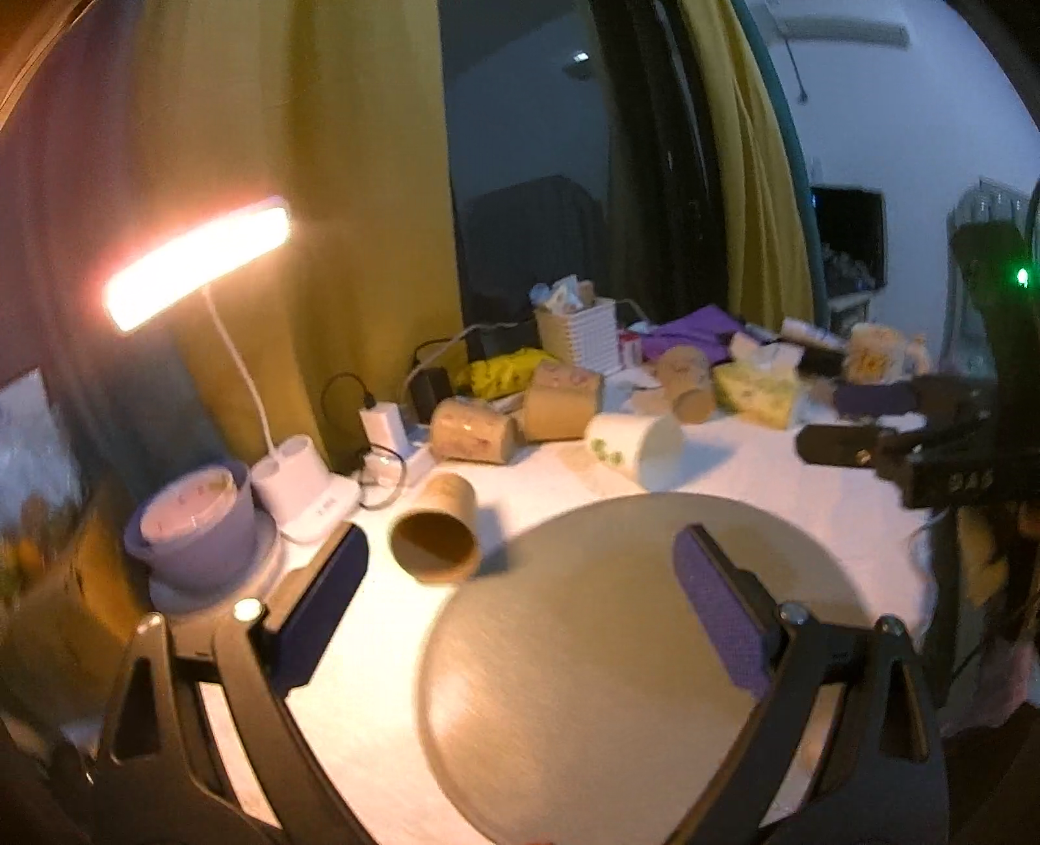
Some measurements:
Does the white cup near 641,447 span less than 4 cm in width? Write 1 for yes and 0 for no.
0
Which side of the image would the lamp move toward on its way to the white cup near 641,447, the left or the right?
Right.
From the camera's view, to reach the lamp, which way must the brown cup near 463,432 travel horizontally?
Left.
